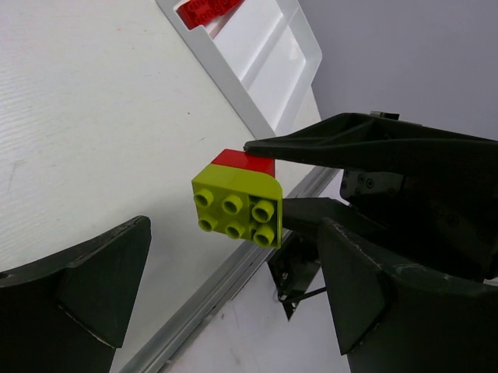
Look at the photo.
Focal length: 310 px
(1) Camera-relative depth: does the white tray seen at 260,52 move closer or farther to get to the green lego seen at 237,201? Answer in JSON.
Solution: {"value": "closer"}
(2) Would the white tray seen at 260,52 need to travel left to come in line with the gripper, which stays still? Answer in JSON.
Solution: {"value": true}
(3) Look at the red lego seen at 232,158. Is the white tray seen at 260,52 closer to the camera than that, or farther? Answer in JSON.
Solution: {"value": "farther"}
